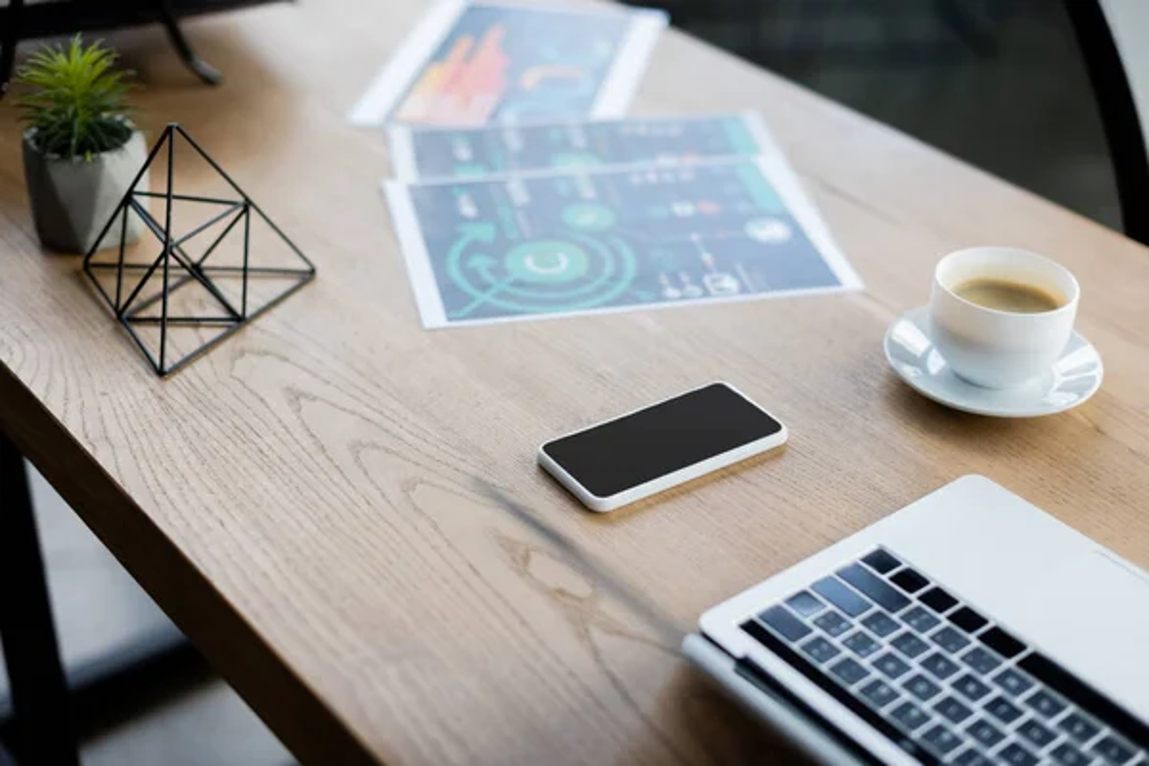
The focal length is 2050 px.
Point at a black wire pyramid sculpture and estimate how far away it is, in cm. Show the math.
Location: (190, 261)
Edges: (173, 123), (200, 355)
Size in pixels = √((200 − 173)² + (355 − 123)²) = 234 px
True size ≈ 14.9 cm
Depth = focal length × true size ÷ size in pixels = 2050 × 14.9 ÷ 234 = 130.5 cm
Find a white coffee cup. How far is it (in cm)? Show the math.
Location: (994, 328)
Edges: (931, 320), (1075, 315)
Size in pixels = √((1075 − 931)² + (320 − 315)²) = 144 px
True size ≈ 8.4 cm
Depth = focal length × true size ÷ size in pixels = 2050 × 8.4 ÷ 144 = 119.6 cm
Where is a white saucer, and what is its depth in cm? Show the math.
Location: (991, 401)
Edges: (887, 357), (1096, 391)
Size in pixels = √((1096 − 887)² + (391 − 357)²) = 212 px
True size ≈ 12.7 cm
Depth = focal length × true size ÷ size in pixels = 2050 × 12.7 ÷ 212 = 122.8 cm
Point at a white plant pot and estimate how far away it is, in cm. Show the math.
Location: (83, 194)
Edges: (33, 213), (146, 175)
Size in pixels = √((146 − 33)² + (213 − 175)²) = 119 px
True size ≈ 7.6 cm
Depth = focal length × true size ÷ size in pixels = 2050 × 7.6 ÷ 119 = 130.9 cm
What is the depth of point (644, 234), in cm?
139.3
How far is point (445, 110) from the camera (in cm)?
155.6
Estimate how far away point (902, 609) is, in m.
1.05
